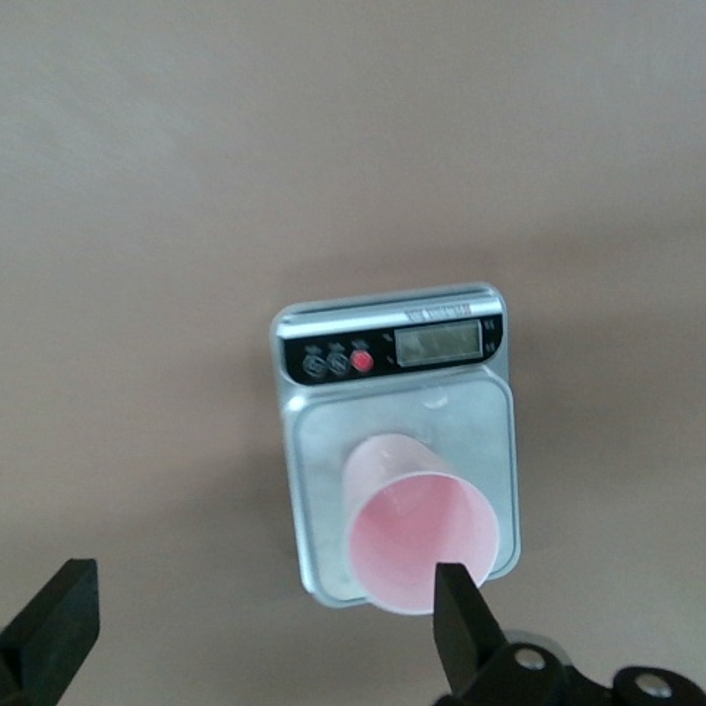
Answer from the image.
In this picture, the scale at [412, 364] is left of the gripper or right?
Right.
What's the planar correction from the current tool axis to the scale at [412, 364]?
7.0 centimeters to the right, then 4.6 centimeters up.
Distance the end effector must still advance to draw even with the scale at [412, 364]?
16.0 centimeters.
